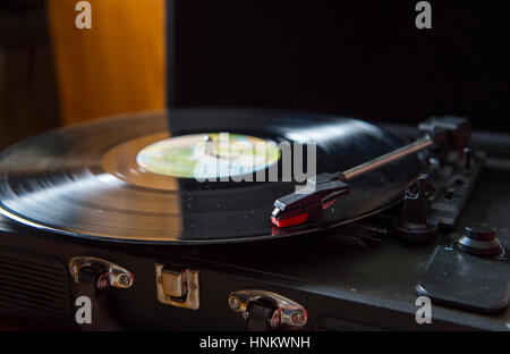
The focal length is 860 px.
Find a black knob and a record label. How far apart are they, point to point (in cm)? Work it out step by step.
Black knob: pixel (478, 241), depth ≈ 47.5 cm
Record label: pixel (209, 156), depth ≈ 63.5 cm
Offset in the image plane ≈ 16.5 cm
Depth offset = 63.5 - 47.5 = 16.0 cm
Total distance = sqrt(offset in the image plane^2 + depth offset^2) = sqrt(16.5^2 + 16.0^2) = 23.0 cm
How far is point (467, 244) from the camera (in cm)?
47.7
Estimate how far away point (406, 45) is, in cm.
70.5
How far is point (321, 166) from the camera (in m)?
0.58
